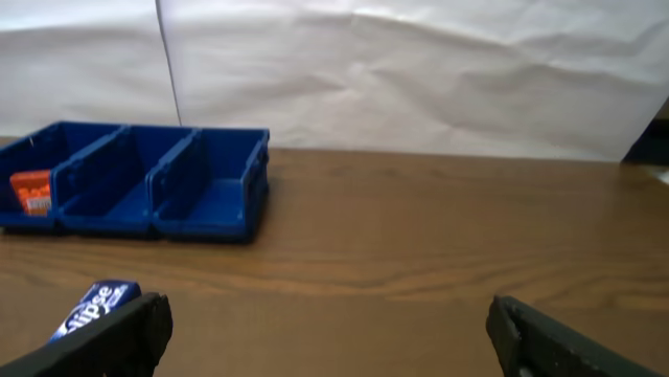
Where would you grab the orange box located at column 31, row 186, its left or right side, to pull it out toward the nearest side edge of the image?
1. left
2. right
1.
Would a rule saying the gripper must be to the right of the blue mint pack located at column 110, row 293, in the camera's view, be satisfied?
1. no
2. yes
2.
